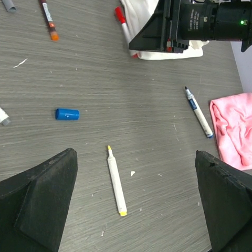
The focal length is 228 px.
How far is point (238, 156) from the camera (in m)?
0.606
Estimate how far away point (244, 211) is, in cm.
8.1
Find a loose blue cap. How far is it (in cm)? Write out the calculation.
Position in the image: (67, 114)
Edge pixels: (54, 113), (79, 115)
Apparent size = √((79 - 54)² + (115 - 113)²) = 25 px
Actual size ≈ 3.4 cm
Depth = focal length × actual size / apparent size = 228 × 3.4 / 25 = 31.0 cm
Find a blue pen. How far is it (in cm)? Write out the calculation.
Position in the image: (198, 111)
Edge pixels: (185, 87), (211, 138)
Apparent size = √((211 - 185)² + (138 - 87)²) = 57 px
Actual size ≈ 13.7 cm
Depth = focal length × actual size / apparent size = 228 × 13.7 / 57 = 54.8 cm
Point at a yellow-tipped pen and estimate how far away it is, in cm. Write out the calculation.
Position in the image: (116, 180)
Edge pixels: (108, 145), (123, 215)
Apparent size = √((123 - 108)² + (215 - 145)²) = 72 px
Actual size ≈ 11.3 cm
Depth = focal length × actual size / apparent size = 228 × 11.3 / 72 = 35.8 cm
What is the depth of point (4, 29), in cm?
31.1
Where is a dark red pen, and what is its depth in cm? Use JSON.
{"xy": [48, 18], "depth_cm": 34.7}
